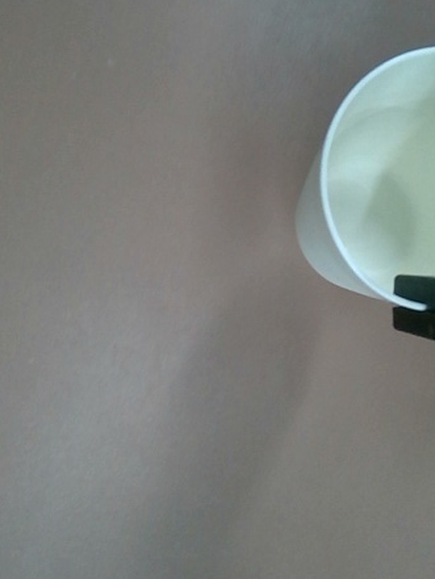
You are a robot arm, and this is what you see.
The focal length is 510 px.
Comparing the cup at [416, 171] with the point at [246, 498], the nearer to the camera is the cup at [416, 171].
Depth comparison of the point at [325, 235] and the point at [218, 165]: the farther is the point at [218, 165].
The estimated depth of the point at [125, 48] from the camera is 29.0cm.
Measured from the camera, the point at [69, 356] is 30.0cm away.
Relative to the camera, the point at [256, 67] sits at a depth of 29.6cm.
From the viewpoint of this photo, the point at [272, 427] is 31.1cm away.
